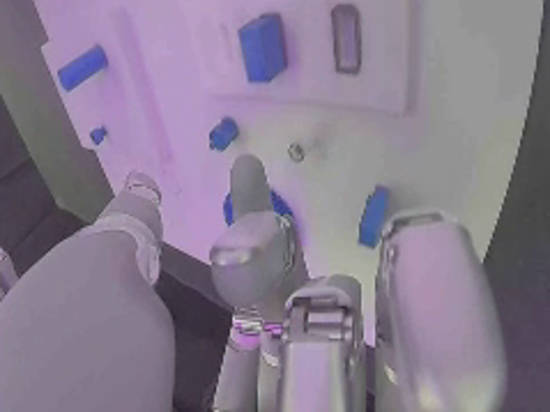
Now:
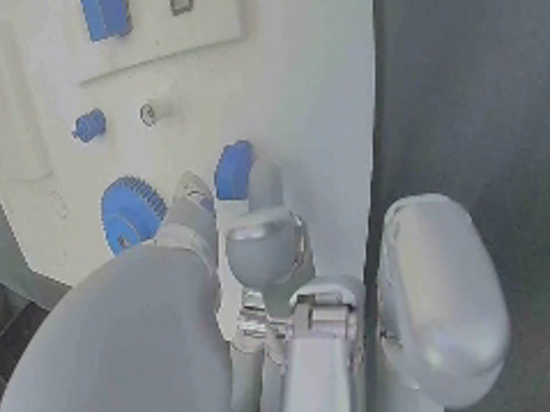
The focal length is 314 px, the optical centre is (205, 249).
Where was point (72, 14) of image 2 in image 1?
[213, 31]
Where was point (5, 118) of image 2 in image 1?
[122, 105]
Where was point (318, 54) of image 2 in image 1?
[469, 142]
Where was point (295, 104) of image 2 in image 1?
[439, 175]
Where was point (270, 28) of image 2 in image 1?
[430, 107]
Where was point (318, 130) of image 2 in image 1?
[454, 200]
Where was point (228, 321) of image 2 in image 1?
hidden
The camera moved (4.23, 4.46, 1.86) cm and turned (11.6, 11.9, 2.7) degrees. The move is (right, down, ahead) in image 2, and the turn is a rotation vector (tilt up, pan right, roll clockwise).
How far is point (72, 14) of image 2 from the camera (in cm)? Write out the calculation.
Same point in image 1: (213, 31)
Lens distortion: too large to triangulate
Depth by eye ~ 15.0 cm
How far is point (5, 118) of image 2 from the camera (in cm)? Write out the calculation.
Same point in image 1: (122, 105)
Lens distortion: too large to triangulate
Depth by eye ~ 21.9 cm
